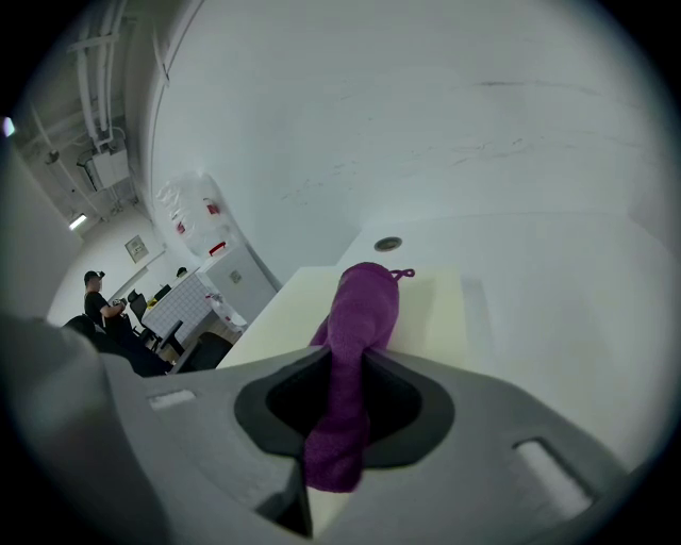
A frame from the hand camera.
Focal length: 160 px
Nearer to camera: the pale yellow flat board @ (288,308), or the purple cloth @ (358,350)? The purple cloth
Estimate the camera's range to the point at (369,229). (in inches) 19.2 inches
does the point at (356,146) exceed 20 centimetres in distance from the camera Yes
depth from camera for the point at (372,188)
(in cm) 42.0 centimetres
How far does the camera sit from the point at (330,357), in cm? 9.6 centimetres
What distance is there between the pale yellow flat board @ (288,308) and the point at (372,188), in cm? 38.3 centimetres
